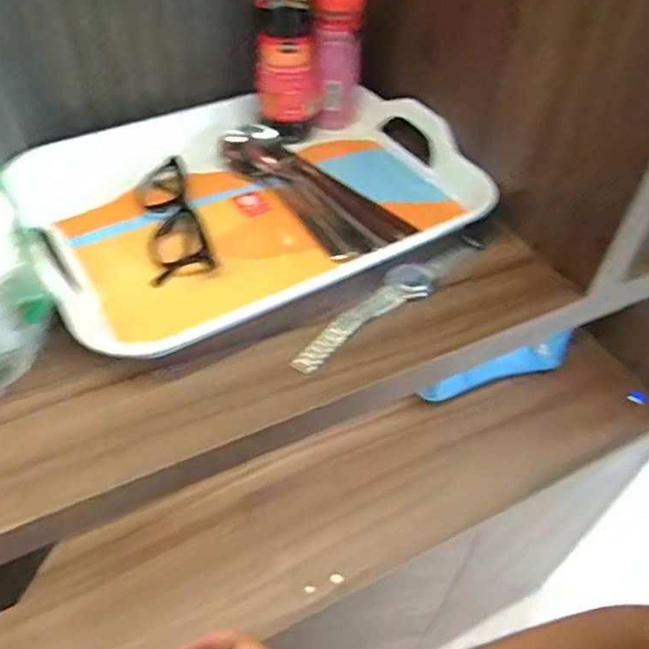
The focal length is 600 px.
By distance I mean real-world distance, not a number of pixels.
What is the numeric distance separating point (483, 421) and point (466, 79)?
1.588 feet

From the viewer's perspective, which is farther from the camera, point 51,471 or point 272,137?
point 272,137

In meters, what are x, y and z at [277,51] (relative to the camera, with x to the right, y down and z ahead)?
(-0.043, -0.247, 0.538)

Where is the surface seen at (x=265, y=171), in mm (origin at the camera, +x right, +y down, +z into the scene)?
(-54, -141, 548)

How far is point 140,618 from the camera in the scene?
2.299 feet

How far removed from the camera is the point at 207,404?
15.60 inches

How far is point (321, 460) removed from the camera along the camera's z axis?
83.1 centimetres

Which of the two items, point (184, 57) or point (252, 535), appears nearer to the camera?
point (184, 57)

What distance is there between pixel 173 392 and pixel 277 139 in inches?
11.18

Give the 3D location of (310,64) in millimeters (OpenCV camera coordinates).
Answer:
(-13, -244, 557)

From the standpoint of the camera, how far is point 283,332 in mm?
434

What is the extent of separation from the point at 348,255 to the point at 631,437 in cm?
68.4

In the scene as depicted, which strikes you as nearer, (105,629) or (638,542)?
(105,629)

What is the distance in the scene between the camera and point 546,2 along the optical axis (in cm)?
49.5

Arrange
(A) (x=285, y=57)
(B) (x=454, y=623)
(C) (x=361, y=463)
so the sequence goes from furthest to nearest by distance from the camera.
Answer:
(B) (x=454, y=623)
(C) (x=361, y=463)
(A) (x=285, y=57)

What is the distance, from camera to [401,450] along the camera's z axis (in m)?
0.862

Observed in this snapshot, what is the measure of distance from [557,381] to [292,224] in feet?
1.882

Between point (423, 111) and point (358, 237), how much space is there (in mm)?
169

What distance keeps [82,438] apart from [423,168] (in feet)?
1.286

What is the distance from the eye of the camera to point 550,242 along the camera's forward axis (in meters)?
0.786

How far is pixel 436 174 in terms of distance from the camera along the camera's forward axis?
57.3 centimetres

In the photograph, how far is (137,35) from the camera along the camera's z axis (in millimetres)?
539

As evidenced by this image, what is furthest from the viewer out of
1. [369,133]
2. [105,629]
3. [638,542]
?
[638,542]
